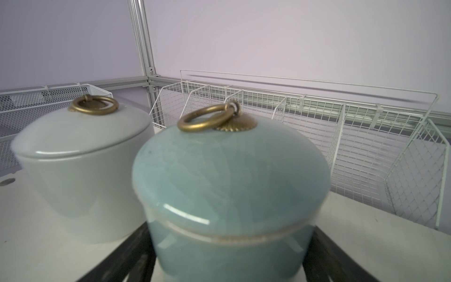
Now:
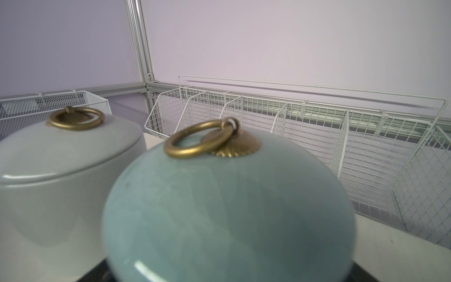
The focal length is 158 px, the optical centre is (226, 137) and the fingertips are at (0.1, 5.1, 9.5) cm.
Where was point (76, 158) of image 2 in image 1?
[97, 138]
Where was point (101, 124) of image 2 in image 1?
[116, 111]
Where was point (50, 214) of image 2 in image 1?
[75, 187]
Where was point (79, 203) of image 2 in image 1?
[100, 178]
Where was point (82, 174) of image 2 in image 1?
[102, 152]
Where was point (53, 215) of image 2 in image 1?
[77, 187]
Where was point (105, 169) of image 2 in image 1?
[121, 149]
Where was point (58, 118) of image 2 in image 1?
[79, 104]
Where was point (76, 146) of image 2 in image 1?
[96, 129]
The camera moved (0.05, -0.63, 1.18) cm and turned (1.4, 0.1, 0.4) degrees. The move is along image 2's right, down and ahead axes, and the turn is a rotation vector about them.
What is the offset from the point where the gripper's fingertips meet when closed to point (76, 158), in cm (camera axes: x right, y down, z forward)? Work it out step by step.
In image 1: (97, 138)
Lens distortion: small
Corrected for the turn = (97, 138) rotated by (-1.4, -0.1, -0.4) degrees = (96, 143)
Shift in x = 96 - 76 = 20 px
Pixels from centre = 96 - 226 = -130 px
Depth = (focal length * move right - pixels from centre * move ahead) / shift = (158 * 0.05 - (-130) * 1.18) / 20 = (7.9 - (-153.4)) / 20 = 161.3 / 20 = 8.1 cm
Right of the camera = (x - centre x) * depth / focal length = (76 - 226) * 8.1 / 158 = -7.7 cm
Down from the camera = (y - centre y) * depth / focal length = (158 - 137) * 8.1 / 158 = 1.1 cm
From the fingertips = (right, down, depth) - fingertips = (-7.7, 1.1, 8.1) - (0.1, 5.1, 9.5) = (-7.8, -4.0, -1.4) cm
Between the fingers? no
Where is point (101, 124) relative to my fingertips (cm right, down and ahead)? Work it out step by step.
In image 1: (116, 111)
Lens distortion: small
Corrected for the turn = (116, 111) rotated by (-1.4, -0.1, -0.4) degrees = (116, 116)
Shift in x = 116 - 101 = 15 px
Pixels from centre = 116 - 226 = -110 px
Depth = (focal length * move right - pixels from centre * move ahead) / shift = (158 * 0.05 - (-110) * 1.18) / 15 = (7.9 - (-129.8)) / 15 = 137.7 / 15 = 9.2 cm
Right of the camera = (x - centre x) * depth / focal length = (101 - 226) * 9.2 / 158 = -7.3 cm
Down from the camera = (y - centre y) * depth / focal length = (124 - 137) * 9.2 / 158 = -0.8 cm
From the fingertips = (right, down, depth) - fingertips = (-7.3, -0.8, 9.2) - (0.1, 5.1, 9.5) = (-7.4, -5.9, -0.3) cm
Between the fingers? no
